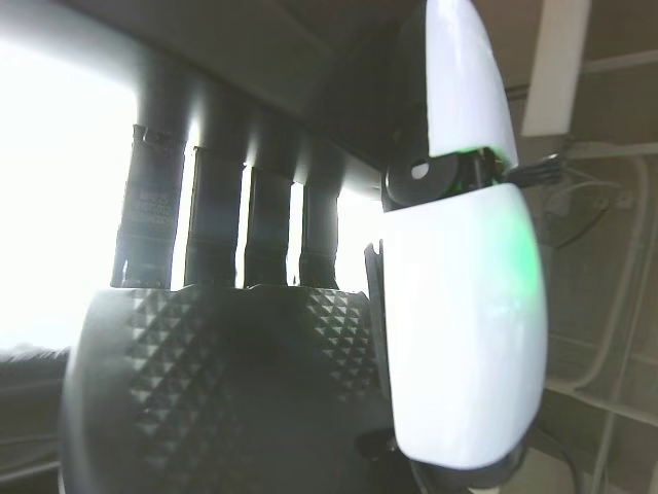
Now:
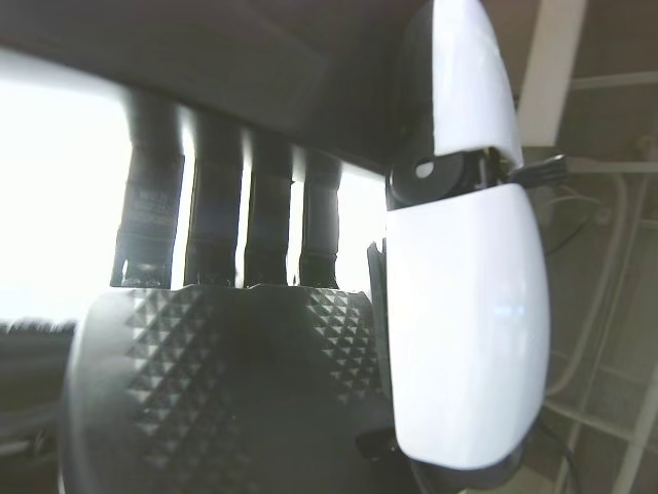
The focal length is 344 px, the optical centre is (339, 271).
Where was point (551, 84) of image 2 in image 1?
[560, 71]
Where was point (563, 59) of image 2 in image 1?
[572, 43]
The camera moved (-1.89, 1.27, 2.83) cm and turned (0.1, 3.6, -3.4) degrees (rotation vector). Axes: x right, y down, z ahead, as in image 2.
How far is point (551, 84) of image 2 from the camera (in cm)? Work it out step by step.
In image 1: (560, 71)
Lens distortion: too large to triangulate
Estimated depth ≈ 152.3 cm
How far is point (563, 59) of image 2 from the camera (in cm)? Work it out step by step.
In image 1: (572, 43)
Lens distortion: too large to triangulate
Estimated depth ≈ 150.2 cm
